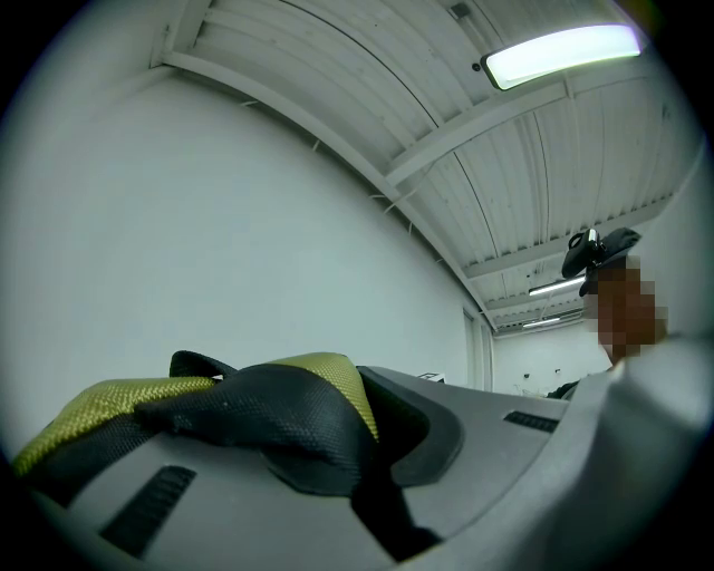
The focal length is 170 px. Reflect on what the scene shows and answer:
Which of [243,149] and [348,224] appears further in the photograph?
[348,224]

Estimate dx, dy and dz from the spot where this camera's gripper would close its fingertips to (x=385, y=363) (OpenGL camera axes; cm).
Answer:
(18.8, -44.0, -89.1)

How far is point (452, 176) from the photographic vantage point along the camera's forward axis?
121.9cm

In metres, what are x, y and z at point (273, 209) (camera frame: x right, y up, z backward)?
(-0.393, 0.373, -0.737)

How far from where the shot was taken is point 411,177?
1.317m

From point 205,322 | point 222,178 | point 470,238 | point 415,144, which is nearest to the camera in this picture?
point 205,322

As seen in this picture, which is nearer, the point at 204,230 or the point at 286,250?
the point at 204,230

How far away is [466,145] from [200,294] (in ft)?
6.119

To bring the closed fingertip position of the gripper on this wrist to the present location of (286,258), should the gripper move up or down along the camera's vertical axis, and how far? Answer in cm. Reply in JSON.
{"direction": "up", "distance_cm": 17.6}

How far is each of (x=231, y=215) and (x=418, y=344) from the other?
1489 mm

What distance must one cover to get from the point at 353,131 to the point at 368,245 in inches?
35.82

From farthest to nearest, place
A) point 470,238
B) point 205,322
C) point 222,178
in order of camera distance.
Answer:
point 470,238, point 222,178, point 205,322

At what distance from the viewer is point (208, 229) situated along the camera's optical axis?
19.97 inches

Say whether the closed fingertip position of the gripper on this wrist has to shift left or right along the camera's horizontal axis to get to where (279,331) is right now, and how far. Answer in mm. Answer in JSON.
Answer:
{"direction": "left", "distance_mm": 305}

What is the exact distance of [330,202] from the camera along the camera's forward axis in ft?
3.364

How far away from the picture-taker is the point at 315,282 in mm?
805

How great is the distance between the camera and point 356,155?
1103mm

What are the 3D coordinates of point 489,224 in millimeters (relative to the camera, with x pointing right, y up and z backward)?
(1545, 696, -1570)

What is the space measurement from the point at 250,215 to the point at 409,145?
124.7cm

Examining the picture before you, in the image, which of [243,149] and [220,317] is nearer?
[220,317]

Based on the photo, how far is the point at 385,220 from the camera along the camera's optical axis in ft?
4.628

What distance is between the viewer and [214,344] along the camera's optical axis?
1.468 ft

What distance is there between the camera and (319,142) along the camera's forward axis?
1.065 m

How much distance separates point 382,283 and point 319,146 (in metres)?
1.179

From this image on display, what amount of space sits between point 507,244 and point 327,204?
2.320 m

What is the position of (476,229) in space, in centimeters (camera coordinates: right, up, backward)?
(144.3, 66.3, -167.8)

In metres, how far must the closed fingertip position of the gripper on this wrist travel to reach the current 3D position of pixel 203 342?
0.603
